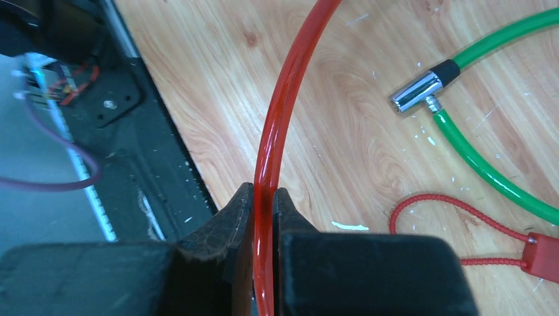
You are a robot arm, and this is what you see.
| sensor-to-point at [300, 184] distance | 0.27 meters |
| the point at [26, 58]-the point at [361, 146] closer to camera | The point at [361, 146] |
| distance camera to the point at [439, 279] | 0.03 meters |
| lens-to-point at [301, 301] distance | 0.03 meters |
| the point at [175, 174] z-depth | 0.30 meters |
| the point at [177, 14] depth | 0.31 meters |
